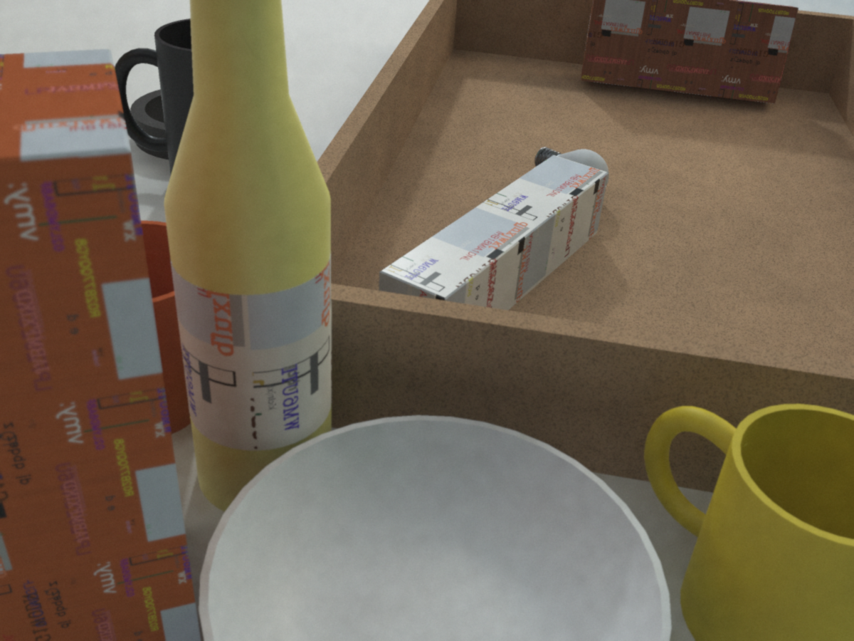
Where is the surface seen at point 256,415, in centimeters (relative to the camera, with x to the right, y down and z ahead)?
(-6.7, 3.7, 34.4)

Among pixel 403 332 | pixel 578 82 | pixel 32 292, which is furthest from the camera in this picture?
pixel 578 82

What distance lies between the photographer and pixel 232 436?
35.1cm

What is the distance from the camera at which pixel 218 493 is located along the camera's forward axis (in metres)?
0.375

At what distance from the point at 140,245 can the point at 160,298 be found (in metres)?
0.156

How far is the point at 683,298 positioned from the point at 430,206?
18.6 centimetres

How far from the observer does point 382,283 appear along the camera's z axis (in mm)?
458

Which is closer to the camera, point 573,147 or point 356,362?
point 356,362

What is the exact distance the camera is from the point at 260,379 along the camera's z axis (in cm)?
33.4

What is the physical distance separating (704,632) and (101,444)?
0.758 feet

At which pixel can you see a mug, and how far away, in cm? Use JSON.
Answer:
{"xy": [755, 540], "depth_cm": 29.7}

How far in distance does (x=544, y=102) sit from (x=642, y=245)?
25.7 cm

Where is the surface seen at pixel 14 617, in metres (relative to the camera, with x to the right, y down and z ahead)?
(-0.126, 0.091, 0.268)

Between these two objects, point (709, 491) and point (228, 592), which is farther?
point (709, 491)

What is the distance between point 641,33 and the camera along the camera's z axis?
2.637 feet

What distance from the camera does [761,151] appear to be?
734mm

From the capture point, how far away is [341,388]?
0.412m

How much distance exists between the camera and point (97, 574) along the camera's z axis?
0.270m
